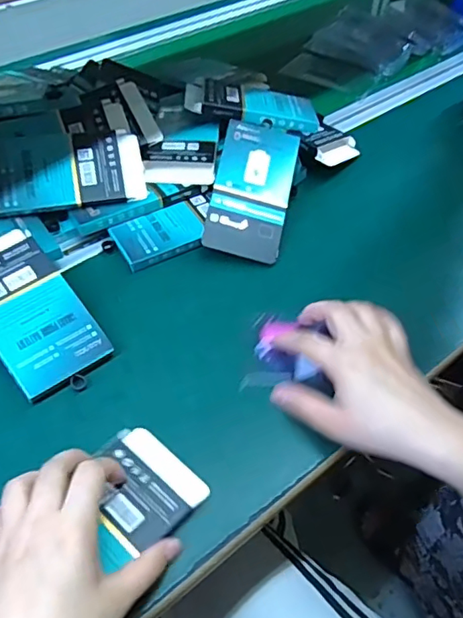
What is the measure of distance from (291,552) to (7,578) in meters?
0.28

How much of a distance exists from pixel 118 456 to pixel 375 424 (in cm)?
18.6

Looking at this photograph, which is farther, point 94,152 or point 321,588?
point 94,152

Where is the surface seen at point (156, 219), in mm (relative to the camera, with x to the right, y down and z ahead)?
(-77, -92, 544)

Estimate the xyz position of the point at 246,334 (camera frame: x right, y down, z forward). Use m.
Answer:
(0.013, 0.022, 0.470)

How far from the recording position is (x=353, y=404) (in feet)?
1.24

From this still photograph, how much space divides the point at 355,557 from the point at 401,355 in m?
0.77

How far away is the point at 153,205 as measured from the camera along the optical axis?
54.5 centimetres

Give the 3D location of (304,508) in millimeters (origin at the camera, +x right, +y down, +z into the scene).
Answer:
(152, 417, 1096)

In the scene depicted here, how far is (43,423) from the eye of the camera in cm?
41.3

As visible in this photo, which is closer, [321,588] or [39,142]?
[321,588]

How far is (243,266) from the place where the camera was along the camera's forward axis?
0.53m

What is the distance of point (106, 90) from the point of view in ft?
1.89

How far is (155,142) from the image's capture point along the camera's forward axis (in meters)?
0.58

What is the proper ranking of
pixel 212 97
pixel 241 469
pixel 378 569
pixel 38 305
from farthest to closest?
1. pixel 378 569
2. pixel 212 97
3. pixel 38 305
4. pixel 241 469

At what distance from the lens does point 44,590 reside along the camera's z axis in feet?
0.93

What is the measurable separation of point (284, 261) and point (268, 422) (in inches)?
6.99

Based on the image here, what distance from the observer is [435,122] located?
701mm

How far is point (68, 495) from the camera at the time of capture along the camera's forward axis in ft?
1.06

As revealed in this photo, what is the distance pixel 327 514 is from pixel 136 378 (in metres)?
0.79

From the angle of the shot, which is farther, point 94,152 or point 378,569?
point 378,569

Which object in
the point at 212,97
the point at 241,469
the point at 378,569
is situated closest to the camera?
the point at 241,469

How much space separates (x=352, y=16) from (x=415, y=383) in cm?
65.4
